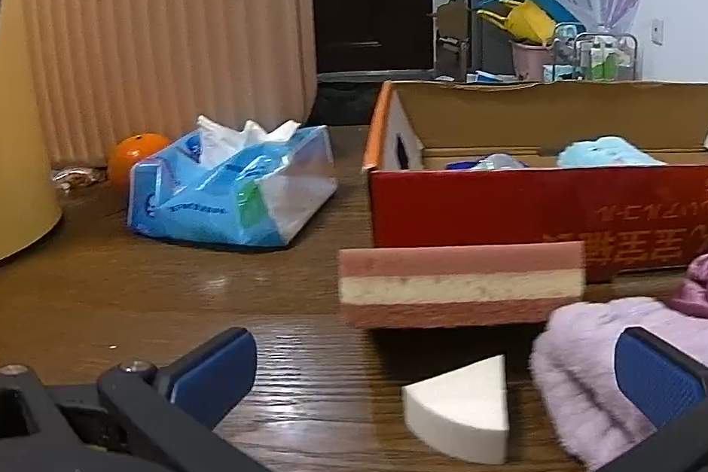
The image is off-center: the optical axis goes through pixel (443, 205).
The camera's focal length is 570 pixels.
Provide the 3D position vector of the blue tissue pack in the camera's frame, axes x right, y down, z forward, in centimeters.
(-13.4, -0.3, 34.8)

